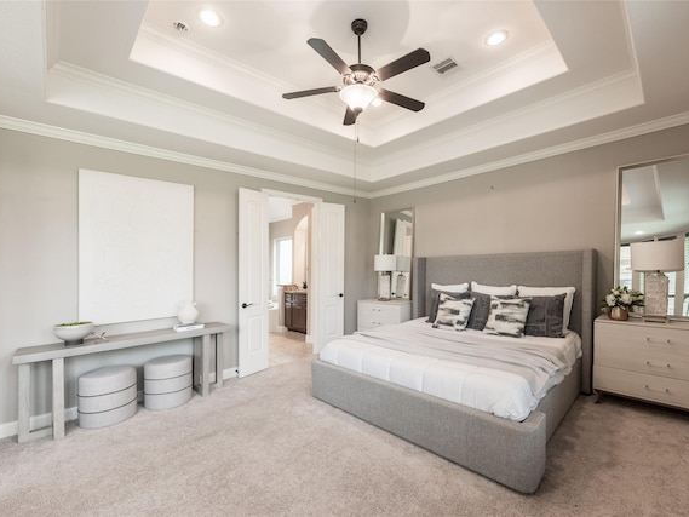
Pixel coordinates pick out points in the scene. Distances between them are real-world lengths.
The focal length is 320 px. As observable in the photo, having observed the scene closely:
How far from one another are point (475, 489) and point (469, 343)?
1.25m

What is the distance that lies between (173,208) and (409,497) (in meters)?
3.43

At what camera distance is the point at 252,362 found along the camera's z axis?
4.11 m

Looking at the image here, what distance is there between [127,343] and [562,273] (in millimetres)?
4384

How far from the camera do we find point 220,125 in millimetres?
3432

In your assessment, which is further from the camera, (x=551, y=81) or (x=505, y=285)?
(x=505, y=285)

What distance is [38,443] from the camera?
2.57m

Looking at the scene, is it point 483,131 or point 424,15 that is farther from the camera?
point 483,131

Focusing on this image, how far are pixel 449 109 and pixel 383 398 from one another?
2.96 metres

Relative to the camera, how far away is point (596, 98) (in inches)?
113

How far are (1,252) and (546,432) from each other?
4.48 metres

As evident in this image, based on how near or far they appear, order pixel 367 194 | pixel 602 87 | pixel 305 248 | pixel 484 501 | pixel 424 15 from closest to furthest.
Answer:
1. pixel 484 501
2. pixel 424 15
3. pixel 602 87
4. pixel 367 194
5. pixel 305 248

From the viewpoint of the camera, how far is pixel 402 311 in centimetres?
469

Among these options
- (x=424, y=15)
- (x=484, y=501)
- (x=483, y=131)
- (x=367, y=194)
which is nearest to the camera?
(x=484, y=501)

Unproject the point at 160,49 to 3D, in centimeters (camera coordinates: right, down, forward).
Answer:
(-147, -167, 263)

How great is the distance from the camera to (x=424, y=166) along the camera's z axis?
4252 millimetres

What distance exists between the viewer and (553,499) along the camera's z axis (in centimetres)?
182

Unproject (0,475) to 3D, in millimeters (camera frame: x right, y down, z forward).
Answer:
(-2265, 1431, 2188)

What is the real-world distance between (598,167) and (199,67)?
4.02 metres

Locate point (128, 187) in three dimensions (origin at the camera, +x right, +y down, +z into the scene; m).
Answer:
(-2.17, -0.72, 3.32)

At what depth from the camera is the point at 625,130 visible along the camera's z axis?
3.14 metres

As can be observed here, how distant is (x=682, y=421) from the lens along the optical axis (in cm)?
264
